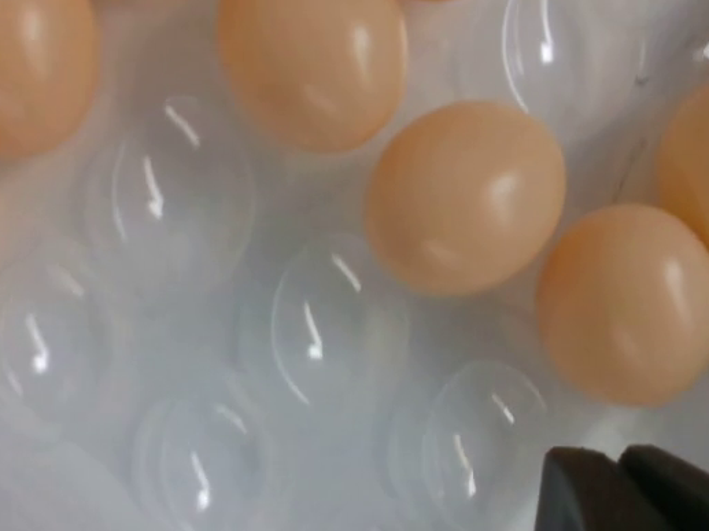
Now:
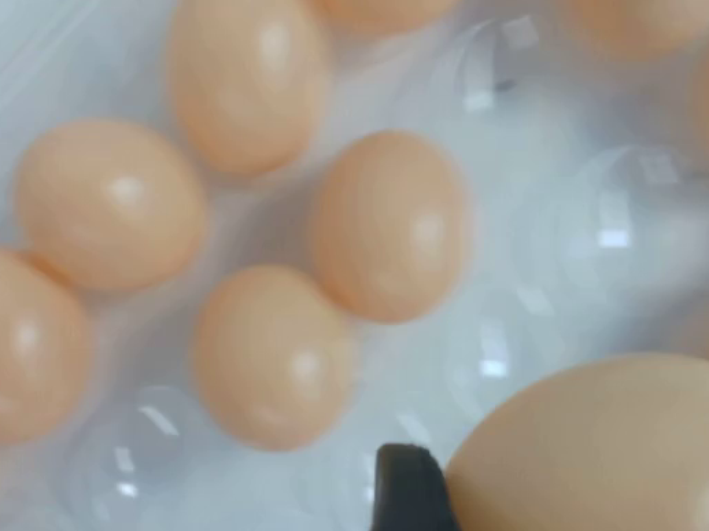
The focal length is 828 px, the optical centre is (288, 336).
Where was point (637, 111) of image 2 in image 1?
out of view
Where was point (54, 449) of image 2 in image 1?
[67, 170]
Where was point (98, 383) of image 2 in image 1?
[109, 91]
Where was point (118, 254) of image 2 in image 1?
out of view
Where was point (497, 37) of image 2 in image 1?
out of view
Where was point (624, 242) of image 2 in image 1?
out of view
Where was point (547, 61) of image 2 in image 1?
out of view
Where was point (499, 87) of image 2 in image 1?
out of view
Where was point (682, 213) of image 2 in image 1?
out of view
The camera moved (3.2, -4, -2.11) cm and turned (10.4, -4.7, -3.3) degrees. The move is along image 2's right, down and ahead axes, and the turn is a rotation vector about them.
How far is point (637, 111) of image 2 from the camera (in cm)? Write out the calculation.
Match in image 1: out of view, so can't triangulate
Depth ≈ 25.2 cm
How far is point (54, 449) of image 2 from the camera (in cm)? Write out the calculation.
Match in image 1: (67, 170)
Lens distortion: small
Without the rotation = (67, 170) rotated by (-10.4, 4.7, 3.3) degrees = (147, 314)
Shift in y = 314 - 449 = -135 px
Pixels from centre = 314 - 336 = -22 px
Depth = (focal length × move down - pixels from centre × move ahead) / shift = (828 × (-4) - (-22) × (-2.11)) / (-135) = (-3312 - 46.42) / (-135) = -3358.42 / (-135) = 24.9 cm
